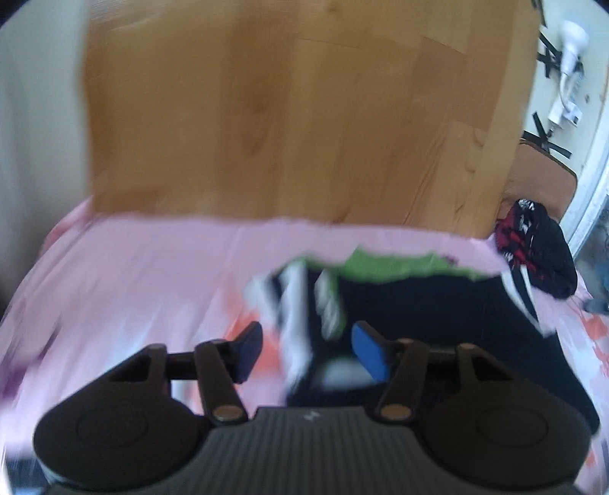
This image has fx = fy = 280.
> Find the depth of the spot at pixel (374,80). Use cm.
about 33.6 cm
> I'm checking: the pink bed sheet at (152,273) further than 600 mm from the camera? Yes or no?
no
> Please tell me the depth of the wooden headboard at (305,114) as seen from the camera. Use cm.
about 35.9 cm
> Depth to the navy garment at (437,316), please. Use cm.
about 30.2 cm
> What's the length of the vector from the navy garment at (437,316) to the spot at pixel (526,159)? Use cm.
about 42.9 cm
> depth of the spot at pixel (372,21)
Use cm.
about 27.8 cm
